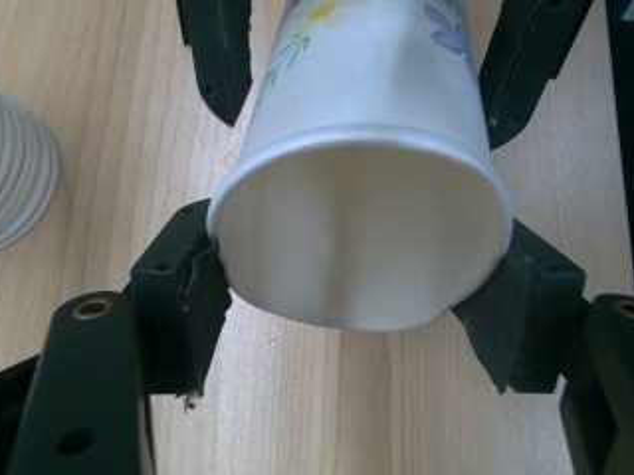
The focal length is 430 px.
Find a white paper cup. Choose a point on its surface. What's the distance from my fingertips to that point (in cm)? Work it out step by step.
Where the fingertips would meet: pixel (349, 245), depth ~ 11.2 cm
White paper cup: pixel (361, 208), depth ~ 7.7 cm
Ahead = object depth - fingertip depth = 7.7 - 11.2 = -3.5 cm
Right of the fingertips ~ -0.1 cm
Down from the fingertips ~ -0.7 cm
Distance = sqrt(ahead**2 + right**2 + down**2) = sqrt((-3.5)**2 + (-0.1)**2 + (-0.7)**2) = 3.6 cm
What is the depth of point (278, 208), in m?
0.08
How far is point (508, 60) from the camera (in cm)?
10.3
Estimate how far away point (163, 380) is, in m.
0.08
